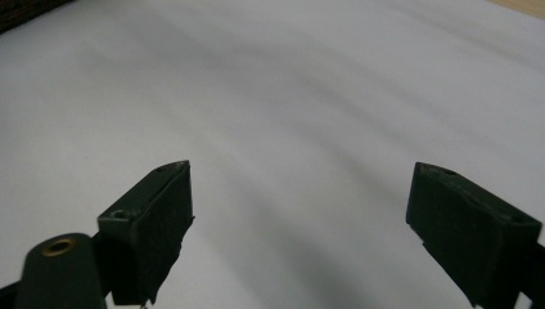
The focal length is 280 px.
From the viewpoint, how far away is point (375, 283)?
0.156m

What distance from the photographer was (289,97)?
0.229 m

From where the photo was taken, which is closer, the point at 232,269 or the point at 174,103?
the point at 232,269

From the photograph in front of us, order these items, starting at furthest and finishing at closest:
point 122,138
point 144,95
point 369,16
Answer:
1. point 369,16
2. point 144,95
3. point 122,138

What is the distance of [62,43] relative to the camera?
27.6 cm

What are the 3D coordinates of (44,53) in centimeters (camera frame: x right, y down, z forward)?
(-22.1, -9.8, 26.9)

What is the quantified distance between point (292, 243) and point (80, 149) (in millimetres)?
173

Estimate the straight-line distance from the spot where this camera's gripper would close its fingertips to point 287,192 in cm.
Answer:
7.7

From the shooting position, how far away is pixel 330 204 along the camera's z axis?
181mm

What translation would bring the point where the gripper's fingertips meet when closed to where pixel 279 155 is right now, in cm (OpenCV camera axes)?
(-0.3, -0.6, 8.9)

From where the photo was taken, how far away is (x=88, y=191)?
193 mm

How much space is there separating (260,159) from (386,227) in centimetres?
9.4

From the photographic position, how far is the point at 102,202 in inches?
7.41

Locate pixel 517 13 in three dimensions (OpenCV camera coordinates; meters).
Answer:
(0.242, -0.139, 0.274)

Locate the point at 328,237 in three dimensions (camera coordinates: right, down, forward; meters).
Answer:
(0.034, 0.051, 0.170)

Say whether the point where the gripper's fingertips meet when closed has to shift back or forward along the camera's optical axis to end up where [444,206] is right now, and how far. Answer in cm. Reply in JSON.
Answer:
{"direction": "back", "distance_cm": 3.4}

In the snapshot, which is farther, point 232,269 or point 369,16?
point 369,16

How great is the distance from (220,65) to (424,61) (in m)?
0.181

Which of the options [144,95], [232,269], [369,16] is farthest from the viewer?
[369,16]

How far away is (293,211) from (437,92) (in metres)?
0.156

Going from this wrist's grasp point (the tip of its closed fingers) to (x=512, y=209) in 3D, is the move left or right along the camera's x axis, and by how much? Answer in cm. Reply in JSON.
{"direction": "right", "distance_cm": 4.8}

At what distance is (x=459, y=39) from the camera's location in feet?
0.846

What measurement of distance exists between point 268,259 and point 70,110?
8.04 inches

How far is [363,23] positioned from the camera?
0.901 feet

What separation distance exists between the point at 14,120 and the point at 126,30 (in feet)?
0.425

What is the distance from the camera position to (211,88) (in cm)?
23.7

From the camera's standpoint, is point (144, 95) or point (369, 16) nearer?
point (144, 95)
